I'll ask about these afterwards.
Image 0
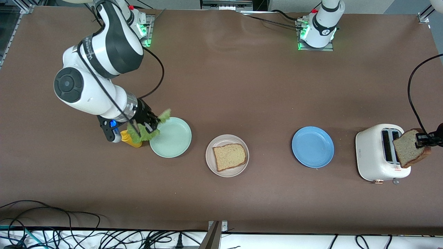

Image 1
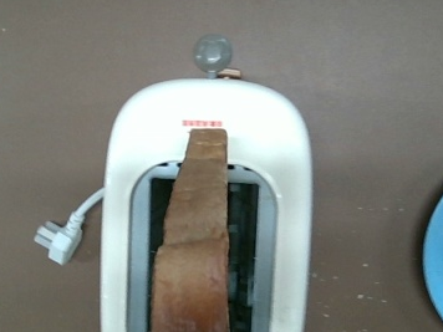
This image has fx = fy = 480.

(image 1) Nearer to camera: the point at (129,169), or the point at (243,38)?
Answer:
The point at (129,169)
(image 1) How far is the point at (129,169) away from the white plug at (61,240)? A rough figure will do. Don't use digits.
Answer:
Nineteen centimetres
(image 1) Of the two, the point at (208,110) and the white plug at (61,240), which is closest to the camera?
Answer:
The point at (208,110)
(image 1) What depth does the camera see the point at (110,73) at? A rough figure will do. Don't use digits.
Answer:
Forty-five centimetres
